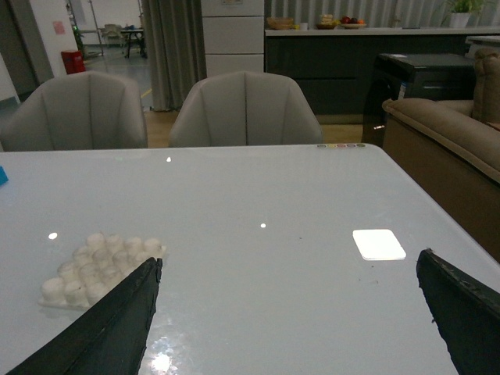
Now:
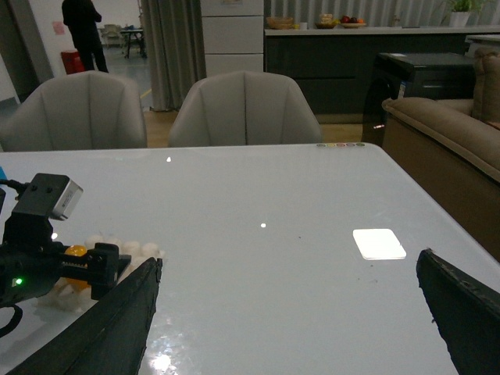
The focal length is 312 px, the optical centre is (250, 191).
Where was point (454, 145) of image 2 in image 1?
[454, 146]
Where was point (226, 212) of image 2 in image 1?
[226, 213]
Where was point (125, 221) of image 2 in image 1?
[125, 221]
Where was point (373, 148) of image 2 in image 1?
[373, 149]
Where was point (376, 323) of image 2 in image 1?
[376, 323]
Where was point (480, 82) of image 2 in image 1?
[481, 83]
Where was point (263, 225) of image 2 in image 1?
[263, 225]
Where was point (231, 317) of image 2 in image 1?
[232, 317]
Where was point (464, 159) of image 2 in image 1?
[464, 160]
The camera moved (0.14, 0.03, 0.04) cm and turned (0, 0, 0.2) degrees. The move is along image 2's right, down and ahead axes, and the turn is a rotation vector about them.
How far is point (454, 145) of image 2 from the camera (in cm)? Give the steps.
Match in image 1: (454, 146)
Lens distortion: small
With the camera's turn undone = (454, 146) rotated by (0, 0, -0.2) degrees = (454, 145)
Shift in x = 454 − 454 = 0 px, too small to triangulate
Depth by eye ≈ 113.2 cm
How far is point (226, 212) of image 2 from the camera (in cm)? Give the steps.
Match in image 1: (226, 213)
Lens distortion: small
With the camera's turn undone = (226, 213) rotated by (0, 0, -0.2) degrees = (226, 213)
Shift in y = 213 − 212 = 1 px, too small to triangulate
Depth by eye ≈ 60.6 cm
